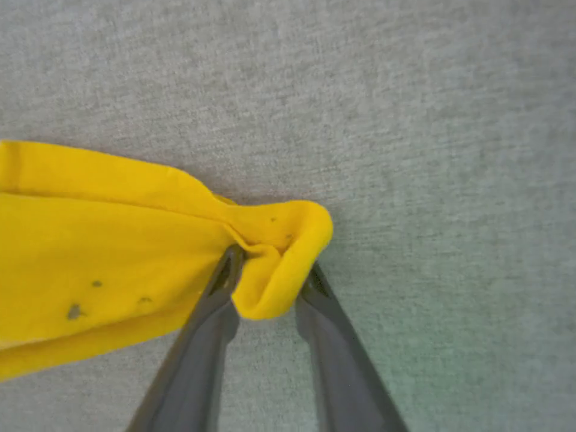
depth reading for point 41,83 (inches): 3.8
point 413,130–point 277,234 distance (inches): 1.8
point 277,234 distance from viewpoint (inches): 3.5
